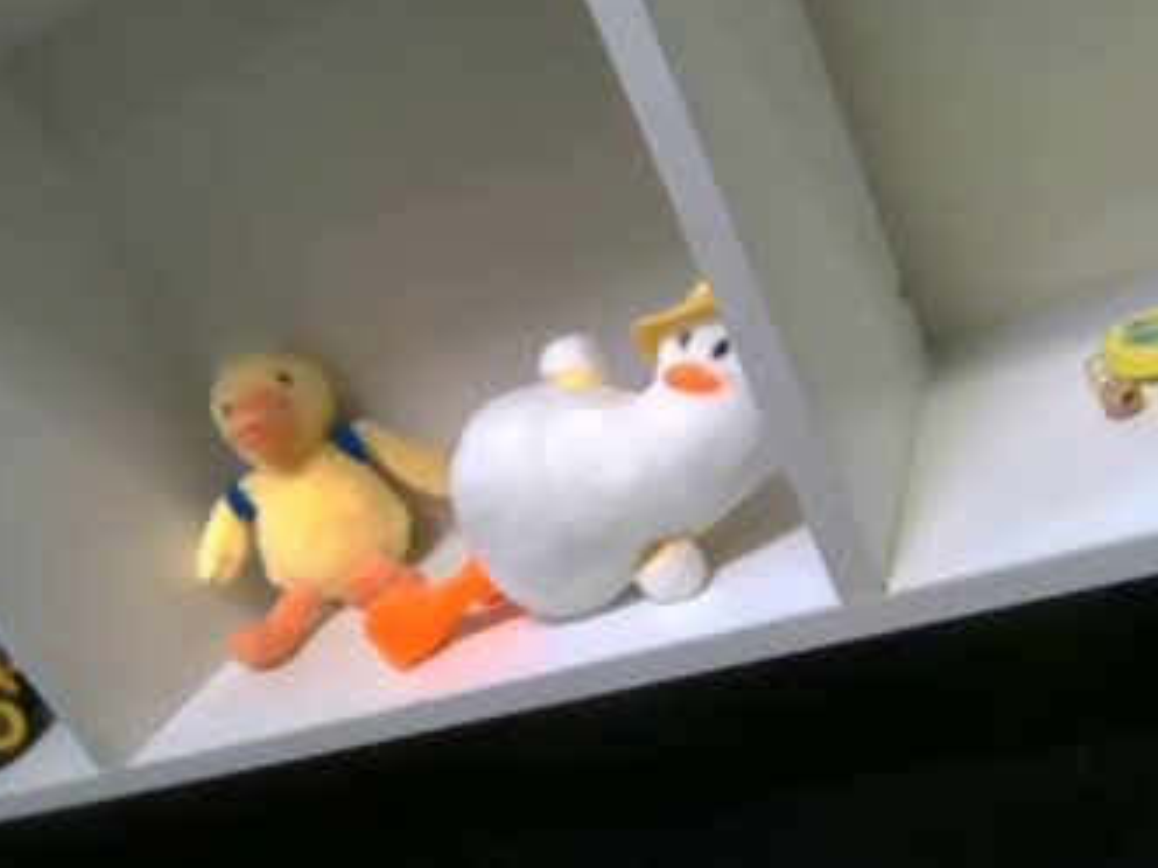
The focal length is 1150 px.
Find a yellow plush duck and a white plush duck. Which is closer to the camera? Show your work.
Yellow plush duck: pixel (313, 509), depth: about 46.9 cm
White plush duck: pixel (599, 470), depth: about 34.4 cm
Comparison: 34.4 < 46.9
Answer: white plush duck
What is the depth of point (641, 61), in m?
0.254
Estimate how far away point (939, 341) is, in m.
0.458
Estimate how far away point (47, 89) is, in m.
0.470
